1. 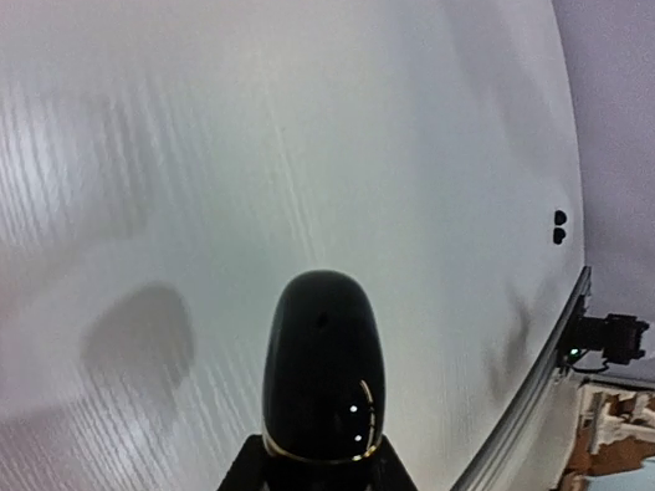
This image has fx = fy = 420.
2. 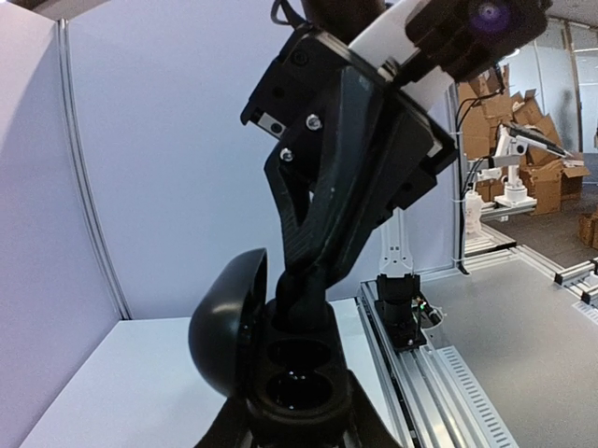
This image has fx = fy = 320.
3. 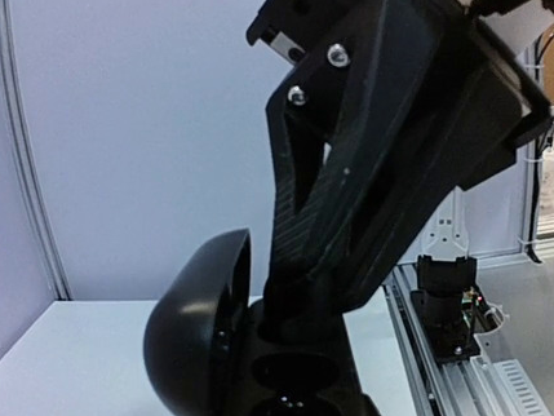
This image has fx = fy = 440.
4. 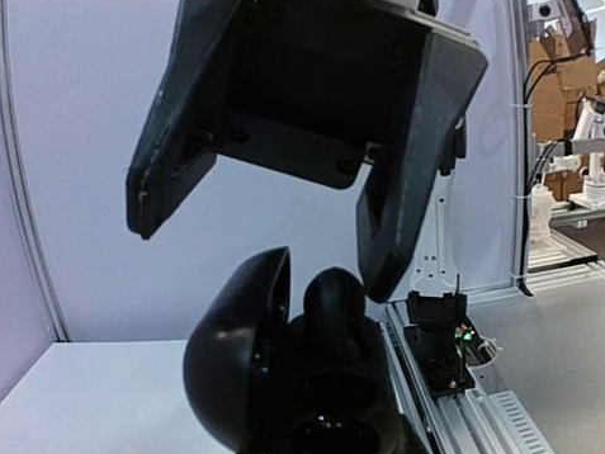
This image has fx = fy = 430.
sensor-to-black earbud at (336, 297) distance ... 0.099 m.
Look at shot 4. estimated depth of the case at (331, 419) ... 0.071 m.
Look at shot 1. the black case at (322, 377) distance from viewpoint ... 0.073 m.
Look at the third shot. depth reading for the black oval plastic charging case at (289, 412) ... 0.069 m.
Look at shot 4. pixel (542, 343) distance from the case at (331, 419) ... 0.716 m.
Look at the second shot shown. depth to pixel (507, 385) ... 0.404 m.
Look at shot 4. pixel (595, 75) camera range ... 3.256 m.
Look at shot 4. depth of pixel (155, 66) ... 0.734 m.
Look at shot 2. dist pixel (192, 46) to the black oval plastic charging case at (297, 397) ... 0.836 m.
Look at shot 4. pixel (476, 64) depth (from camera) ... 0.112 m.
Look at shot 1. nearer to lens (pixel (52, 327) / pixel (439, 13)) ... Pixel (52, 327).
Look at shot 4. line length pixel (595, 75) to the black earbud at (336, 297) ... 4.436 m.
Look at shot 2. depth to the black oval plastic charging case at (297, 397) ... 0.067 m.
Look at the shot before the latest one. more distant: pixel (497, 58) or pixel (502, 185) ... Pixel (502, 185).
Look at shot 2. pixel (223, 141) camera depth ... 0.760 m.
